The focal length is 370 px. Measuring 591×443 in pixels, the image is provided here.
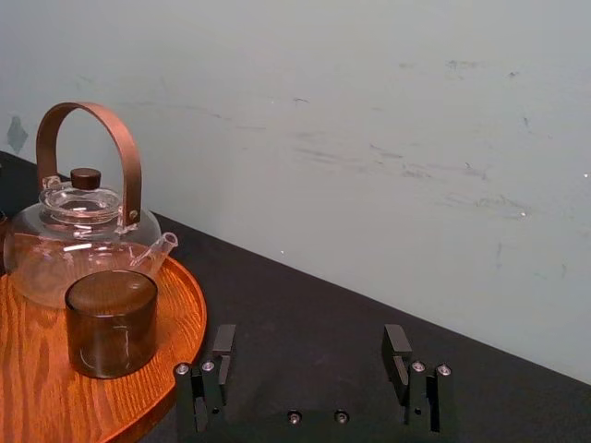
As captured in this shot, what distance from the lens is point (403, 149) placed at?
416 mm

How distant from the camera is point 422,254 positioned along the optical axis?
0.435 metres

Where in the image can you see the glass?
(112, 322)

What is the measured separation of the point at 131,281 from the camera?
290 millimetres

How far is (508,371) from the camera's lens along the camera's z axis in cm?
37.4

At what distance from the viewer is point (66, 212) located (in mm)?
324

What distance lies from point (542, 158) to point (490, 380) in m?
0.228

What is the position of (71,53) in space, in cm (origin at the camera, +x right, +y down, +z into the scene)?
(-38.6, -29.6, 61.5)

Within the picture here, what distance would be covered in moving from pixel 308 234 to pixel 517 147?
262mm

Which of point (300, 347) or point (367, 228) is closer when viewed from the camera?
point (300, 347)

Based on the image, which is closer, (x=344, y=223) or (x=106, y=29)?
(x=344, y=223)

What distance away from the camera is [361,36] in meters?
0.407

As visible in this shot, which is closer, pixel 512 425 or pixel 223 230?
pixel 512 425

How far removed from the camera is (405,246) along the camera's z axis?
0.442 meters

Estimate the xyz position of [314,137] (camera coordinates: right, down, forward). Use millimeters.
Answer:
(21, -113, 460)

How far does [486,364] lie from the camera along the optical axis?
0.379m

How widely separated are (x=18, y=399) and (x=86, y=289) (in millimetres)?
82

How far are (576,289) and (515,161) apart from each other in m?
0.148
